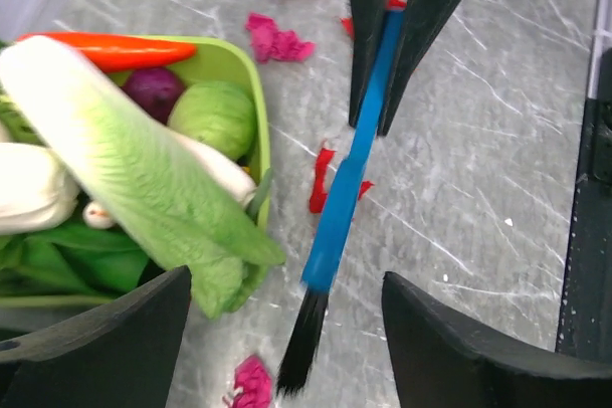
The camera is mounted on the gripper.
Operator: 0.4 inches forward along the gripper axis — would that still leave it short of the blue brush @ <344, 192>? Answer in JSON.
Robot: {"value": true}
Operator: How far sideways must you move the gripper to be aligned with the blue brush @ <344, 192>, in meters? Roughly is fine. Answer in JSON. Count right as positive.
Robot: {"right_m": 0.02}
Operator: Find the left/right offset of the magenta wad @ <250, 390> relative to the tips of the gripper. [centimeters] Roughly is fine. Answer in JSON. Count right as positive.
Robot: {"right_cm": -5}
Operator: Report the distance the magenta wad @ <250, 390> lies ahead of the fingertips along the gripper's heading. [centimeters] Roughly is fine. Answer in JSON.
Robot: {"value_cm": 5}
